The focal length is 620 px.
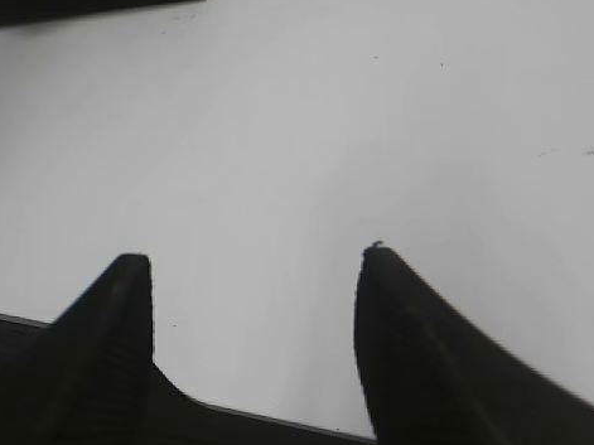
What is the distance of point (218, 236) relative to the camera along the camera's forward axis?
368 mm

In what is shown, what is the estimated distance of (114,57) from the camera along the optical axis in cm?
43.3

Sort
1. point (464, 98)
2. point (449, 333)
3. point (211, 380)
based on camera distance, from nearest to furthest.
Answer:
1. point (449, 333)
2. point (211, 380)
3. point (464, 98)

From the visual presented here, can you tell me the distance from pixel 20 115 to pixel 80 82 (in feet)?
0.152

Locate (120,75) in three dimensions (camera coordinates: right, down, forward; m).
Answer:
(-0.125, -0.104, 0.426)

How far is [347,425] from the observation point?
1.048 feet

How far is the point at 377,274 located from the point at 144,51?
0.370 meters

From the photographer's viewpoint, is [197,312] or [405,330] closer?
[405,330]

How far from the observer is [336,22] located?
424 millimetres

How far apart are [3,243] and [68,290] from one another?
0.058 m

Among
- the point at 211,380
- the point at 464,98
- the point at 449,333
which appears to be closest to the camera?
the point at 449,333

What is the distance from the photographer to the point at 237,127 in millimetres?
398

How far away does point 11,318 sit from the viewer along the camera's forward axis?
0.360 meters

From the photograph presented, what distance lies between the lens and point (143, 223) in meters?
0.377

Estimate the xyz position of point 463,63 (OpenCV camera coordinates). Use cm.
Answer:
(10.7, -10.2, 39.9)

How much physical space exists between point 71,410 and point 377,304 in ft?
0.176

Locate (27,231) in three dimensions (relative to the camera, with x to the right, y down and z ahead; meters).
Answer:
(-0.169, 0.006, 0.382)

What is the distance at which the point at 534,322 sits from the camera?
331 millimetres

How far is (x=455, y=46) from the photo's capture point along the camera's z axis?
40.6 centimetres

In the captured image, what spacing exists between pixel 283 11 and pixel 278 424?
0.273m

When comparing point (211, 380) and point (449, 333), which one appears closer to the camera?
point (449, 333)

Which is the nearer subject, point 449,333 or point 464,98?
point 449,333

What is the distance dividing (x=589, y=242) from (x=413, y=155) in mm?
105
